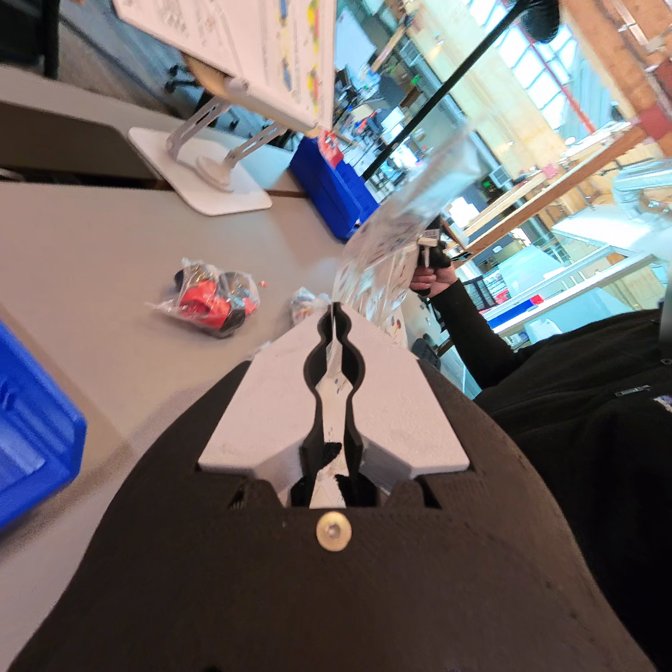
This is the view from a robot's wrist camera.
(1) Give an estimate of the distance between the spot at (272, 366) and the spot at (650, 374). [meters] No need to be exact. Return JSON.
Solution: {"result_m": 0.45}
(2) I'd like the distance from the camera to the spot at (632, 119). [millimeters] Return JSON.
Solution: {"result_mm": 2990}
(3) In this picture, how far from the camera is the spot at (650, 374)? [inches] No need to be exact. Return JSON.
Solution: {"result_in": 13}
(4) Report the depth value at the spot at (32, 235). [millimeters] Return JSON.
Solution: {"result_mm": 266}
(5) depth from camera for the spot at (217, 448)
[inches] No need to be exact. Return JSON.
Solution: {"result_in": 3}
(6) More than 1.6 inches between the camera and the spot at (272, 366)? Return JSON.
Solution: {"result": true}
